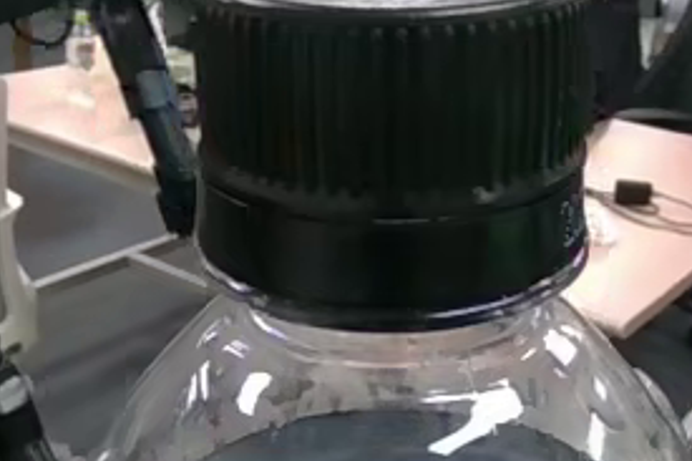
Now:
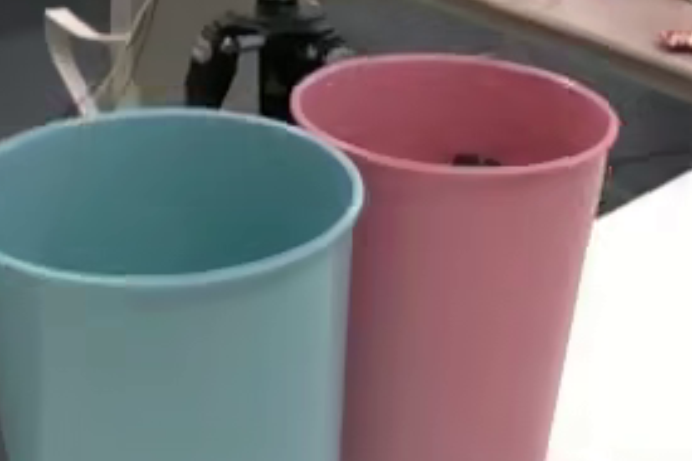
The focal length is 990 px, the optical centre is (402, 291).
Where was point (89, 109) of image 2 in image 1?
out of view
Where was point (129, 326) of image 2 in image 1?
out of view
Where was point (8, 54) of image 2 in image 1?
out of view
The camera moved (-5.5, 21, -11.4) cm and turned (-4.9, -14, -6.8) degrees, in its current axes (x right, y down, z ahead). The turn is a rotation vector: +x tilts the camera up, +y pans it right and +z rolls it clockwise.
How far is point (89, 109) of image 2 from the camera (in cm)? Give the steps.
In image 1: out of view, so can't triangulate
Estimated depth ≈ 202.7 cm
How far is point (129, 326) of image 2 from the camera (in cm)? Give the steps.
In image 1: out of view, so can't triangulate
Estimated depth ≈ 34.1 cm
